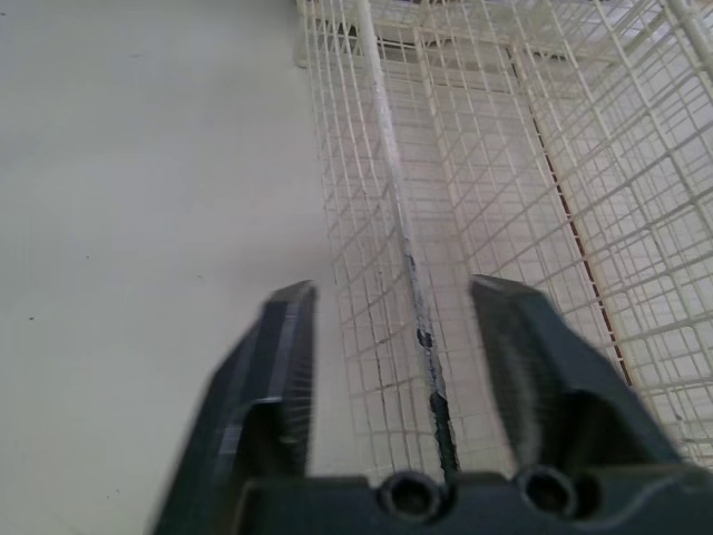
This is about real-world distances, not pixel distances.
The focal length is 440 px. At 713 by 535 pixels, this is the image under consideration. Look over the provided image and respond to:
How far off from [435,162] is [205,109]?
0.126 m

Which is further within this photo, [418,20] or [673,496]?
[418,20]

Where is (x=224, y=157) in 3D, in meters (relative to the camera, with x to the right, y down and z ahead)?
(-0.065, -0.054, 0.214)

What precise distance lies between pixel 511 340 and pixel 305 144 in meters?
0.180

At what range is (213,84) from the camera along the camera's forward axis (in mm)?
228

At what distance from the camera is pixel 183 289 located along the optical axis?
18.6cm

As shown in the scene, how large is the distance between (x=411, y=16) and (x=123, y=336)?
22.7 cm

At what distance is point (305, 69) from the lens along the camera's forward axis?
248 mm

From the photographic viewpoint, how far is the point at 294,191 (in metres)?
0.217

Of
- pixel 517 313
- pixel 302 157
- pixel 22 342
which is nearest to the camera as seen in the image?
pixel 517 313

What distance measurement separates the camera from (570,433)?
2.64 inches

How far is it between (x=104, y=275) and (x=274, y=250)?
7.1 cm

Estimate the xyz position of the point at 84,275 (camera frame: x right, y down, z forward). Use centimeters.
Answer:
(-11.2, 0.4, 17.7)

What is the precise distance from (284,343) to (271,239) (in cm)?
13.8

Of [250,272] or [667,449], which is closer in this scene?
[667,449]

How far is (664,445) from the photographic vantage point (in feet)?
0.205

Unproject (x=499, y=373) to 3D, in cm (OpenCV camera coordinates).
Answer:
(2.7, 2.0, 8.2)

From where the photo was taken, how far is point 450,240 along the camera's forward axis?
0.229m

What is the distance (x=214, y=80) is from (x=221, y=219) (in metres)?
0.082

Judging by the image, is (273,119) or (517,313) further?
(273,119)

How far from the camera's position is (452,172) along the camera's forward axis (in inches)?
9.74

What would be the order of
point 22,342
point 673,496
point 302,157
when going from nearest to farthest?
point 673,496 → point 22,342 → point 302,157

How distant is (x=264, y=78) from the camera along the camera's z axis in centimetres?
23.8
